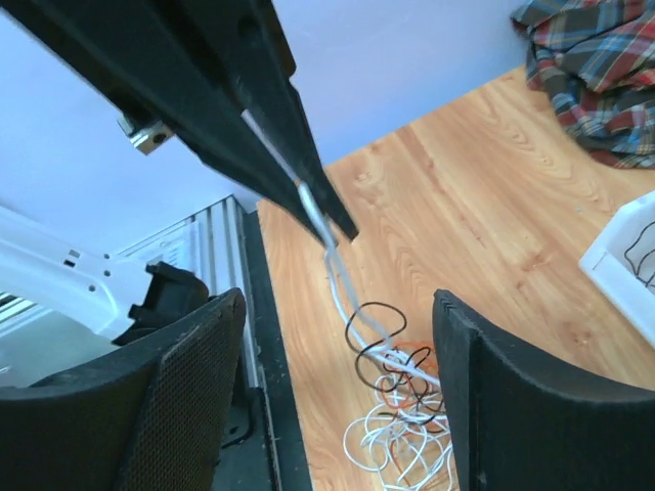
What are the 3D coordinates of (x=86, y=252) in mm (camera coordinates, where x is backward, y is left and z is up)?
(-394, 207, -6)

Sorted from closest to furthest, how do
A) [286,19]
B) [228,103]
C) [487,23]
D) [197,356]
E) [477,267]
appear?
[197,356] < [228,103] < [477,267] < [286,19] < [487,23]

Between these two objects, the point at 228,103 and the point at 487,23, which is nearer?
the point at 228,103

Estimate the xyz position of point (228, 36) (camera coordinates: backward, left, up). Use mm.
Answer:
(-136, 30, 64)

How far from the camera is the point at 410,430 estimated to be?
38.8 cm

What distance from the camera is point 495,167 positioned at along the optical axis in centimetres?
54.0

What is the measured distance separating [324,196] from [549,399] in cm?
11.4

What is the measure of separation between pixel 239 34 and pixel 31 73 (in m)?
0.567

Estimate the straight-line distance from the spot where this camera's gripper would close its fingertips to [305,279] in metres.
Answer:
0.410

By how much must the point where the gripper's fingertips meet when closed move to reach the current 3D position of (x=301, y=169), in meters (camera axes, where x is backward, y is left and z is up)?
(-0.007, 0.013, 0.045)

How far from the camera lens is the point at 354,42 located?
62.0 cm

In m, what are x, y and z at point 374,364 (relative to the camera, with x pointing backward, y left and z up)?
(-0.444, -0.048, -0.121)

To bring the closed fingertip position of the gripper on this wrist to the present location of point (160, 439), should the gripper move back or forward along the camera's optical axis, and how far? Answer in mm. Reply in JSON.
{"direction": "back", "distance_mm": 63}

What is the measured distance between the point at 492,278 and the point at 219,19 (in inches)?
15.30

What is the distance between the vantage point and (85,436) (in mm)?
63

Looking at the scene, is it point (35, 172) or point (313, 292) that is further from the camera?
point (35, 172)

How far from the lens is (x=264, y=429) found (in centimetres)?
45.6

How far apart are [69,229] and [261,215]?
31.6 centimetres

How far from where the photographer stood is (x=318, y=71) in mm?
636

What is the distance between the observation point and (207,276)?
0.640m

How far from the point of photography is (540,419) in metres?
0.060

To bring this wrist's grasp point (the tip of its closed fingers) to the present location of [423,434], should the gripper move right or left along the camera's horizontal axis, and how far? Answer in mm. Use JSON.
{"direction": "right", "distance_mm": 80}

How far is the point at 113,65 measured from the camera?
12.7 centimetres

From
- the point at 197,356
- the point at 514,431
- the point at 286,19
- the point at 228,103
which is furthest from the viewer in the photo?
the point at 286,19

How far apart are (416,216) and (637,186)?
24.1 cm

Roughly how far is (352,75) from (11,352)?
26.80 inches

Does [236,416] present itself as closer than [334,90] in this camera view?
Yes
